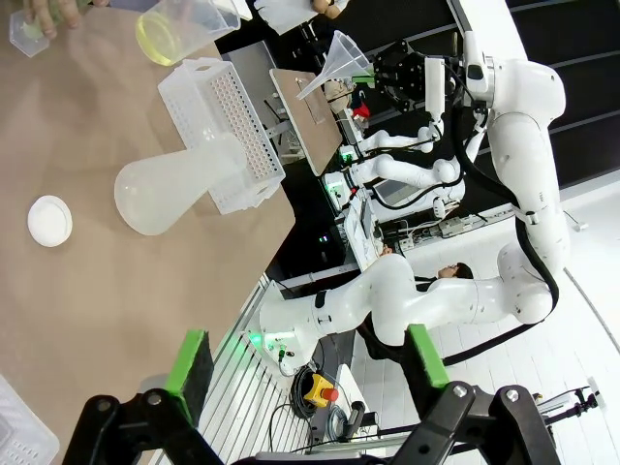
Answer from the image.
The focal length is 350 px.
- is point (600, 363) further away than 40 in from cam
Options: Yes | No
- Yes
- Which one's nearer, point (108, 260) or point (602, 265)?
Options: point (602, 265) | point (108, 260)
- point (108, 260)
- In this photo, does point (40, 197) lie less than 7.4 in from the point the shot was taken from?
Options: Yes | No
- No
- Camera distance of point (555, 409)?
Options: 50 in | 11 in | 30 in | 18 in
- 18 in
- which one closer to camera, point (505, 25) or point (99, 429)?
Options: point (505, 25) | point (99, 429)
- point (99, 429)
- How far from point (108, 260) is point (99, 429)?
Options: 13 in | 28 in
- 13 in
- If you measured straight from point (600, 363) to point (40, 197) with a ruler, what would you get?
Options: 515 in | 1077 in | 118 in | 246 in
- 118 in
